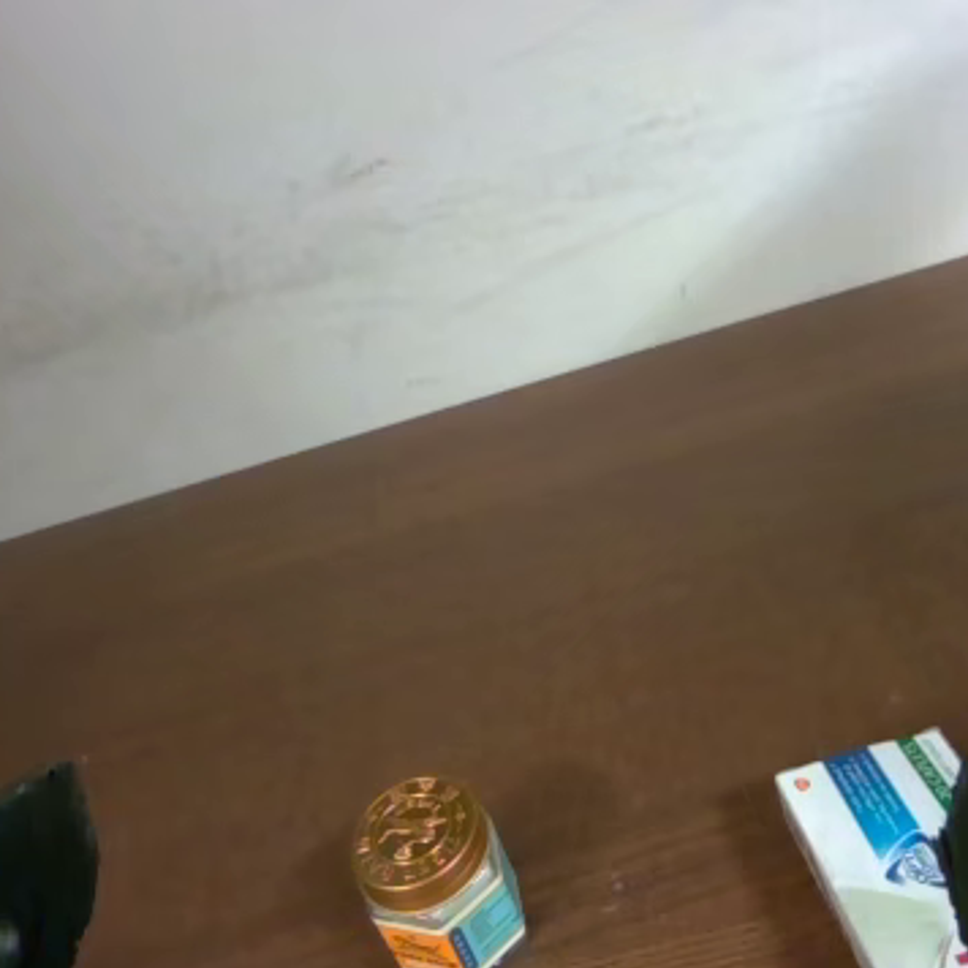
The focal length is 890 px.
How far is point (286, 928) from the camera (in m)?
0.292
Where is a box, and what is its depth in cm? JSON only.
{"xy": [866, 800], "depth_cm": 24.5}
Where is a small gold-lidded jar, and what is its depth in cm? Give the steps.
Position in the image: (436, 882)
Opposite edges: (371, 908), (504, 852)
Size in the image = √((504 - 371)² + (908 - 852)²) = 144 px
Physical size ≈ 3.9 cm
Depth = focal length × physical size / size in the image = 890 × 3.9 / 144 = 24.1 cm
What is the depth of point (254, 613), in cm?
46.5
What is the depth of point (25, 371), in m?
0.588
